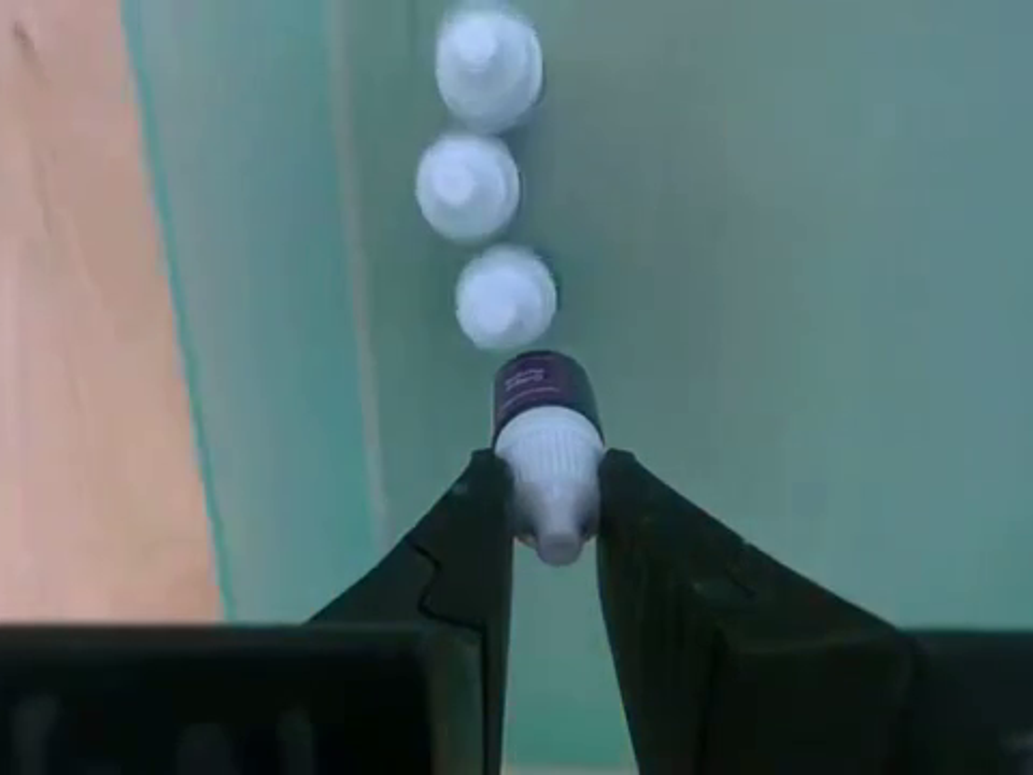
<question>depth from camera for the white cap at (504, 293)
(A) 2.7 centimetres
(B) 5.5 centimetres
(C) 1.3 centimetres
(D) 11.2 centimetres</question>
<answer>(D)</answer>
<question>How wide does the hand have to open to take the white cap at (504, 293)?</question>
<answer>1.6 centimetres.</answer>
